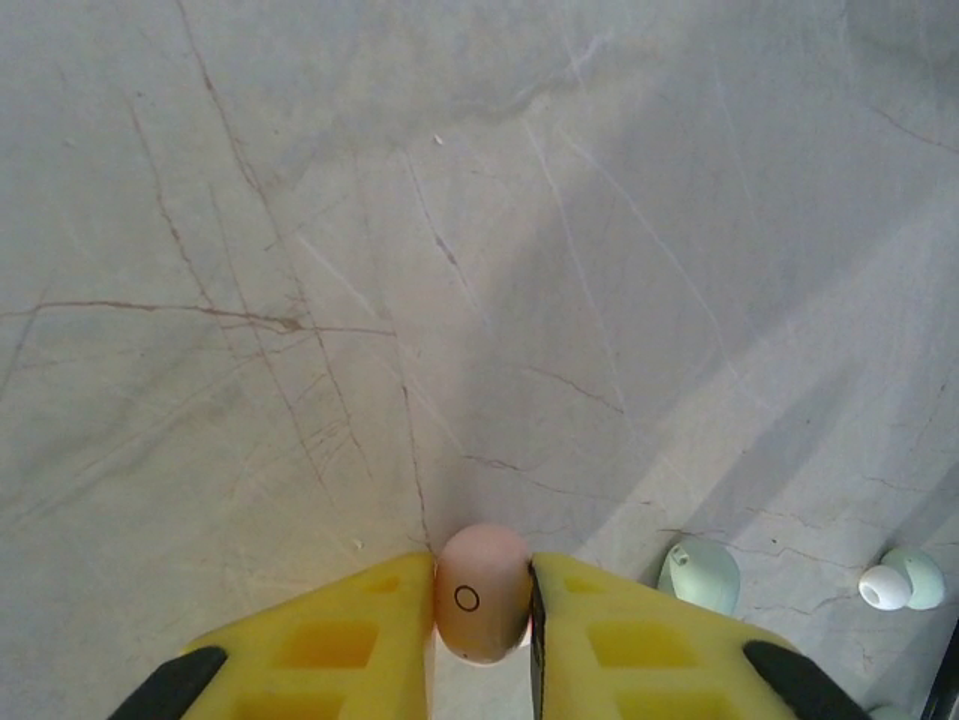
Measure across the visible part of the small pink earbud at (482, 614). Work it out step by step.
Physical size: about 2.0 cm
Edge pixels: (482, 524), (482, 663)
Size in the image = 663 - 524 = 139 px
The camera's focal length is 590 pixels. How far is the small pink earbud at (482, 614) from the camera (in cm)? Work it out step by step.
Depth = focal length * physical size / size in the image = 590 * 2.0 / 139 = 8.5 cm
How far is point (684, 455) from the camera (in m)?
0.121
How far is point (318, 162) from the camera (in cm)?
7.1
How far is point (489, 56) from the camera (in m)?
0.078
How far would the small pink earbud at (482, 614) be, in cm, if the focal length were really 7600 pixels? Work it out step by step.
Depth = focal length * physical size / size in the image = 7600 * 2.0 / 139 = 109.4 cm
